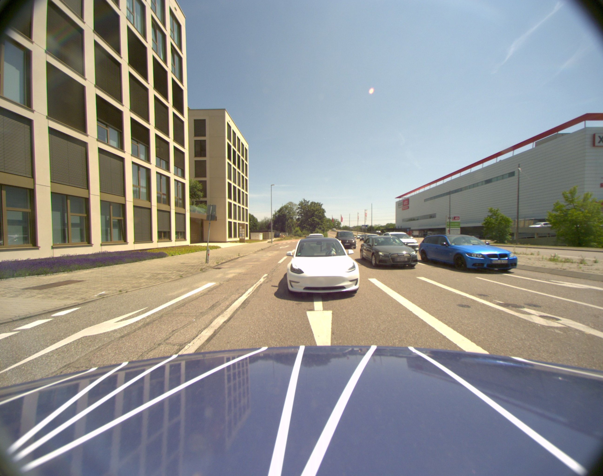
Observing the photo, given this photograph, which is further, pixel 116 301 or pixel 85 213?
pixel 85 213

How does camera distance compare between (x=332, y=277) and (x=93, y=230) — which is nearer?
(x=332, y=277)

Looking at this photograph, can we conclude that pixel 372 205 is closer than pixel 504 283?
No

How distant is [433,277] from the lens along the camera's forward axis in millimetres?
7709

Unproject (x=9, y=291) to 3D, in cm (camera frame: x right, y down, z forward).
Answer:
(-904, 157, 653)

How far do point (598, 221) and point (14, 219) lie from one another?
5257 cm

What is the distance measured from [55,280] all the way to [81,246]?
7.06m

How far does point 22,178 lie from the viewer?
1054 cm

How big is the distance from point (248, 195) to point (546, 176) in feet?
270

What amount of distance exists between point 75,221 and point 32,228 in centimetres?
245

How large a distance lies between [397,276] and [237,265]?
352 inches

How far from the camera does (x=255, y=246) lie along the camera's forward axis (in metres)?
28.5

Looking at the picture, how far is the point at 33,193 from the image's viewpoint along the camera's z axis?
1085cm

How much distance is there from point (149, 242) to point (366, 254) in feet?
61.9

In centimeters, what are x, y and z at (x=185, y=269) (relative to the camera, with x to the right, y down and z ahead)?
(-624, 152, 1125)

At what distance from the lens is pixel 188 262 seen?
13.5 m

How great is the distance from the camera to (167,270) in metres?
10.9

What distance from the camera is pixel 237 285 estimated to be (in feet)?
24.7

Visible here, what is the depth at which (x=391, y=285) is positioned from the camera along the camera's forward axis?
6.54 meters

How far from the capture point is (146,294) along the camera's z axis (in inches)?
263

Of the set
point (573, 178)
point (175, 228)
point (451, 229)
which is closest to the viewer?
point (175, 228)

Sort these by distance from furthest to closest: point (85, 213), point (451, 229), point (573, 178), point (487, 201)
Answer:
1. point (487, 201)
2. point (573, 178)
3. point (451, 229)
4. point (85, 213)

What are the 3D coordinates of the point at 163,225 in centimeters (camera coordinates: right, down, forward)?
(-1367, -142, 2080)
